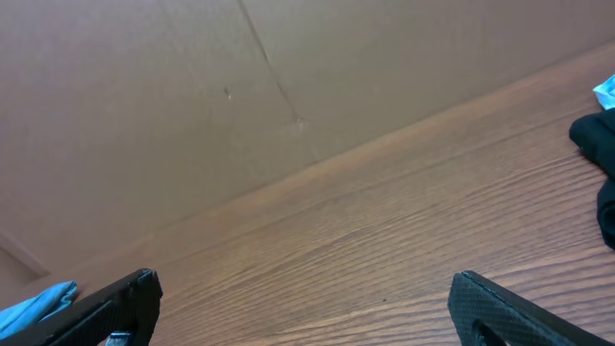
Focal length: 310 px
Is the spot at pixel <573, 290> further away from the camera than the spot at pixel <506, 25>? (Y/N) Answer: N.
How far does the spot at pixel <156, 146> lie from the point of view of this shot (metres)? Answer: 0.668 m.
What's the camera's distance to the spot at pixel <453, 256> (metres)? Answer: 0.307 m.
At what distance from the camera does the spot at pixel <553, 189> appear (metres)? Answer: 0.317 m.
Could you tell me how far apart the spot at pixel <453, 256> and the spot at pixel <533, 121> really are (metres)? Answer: 0.259 m.
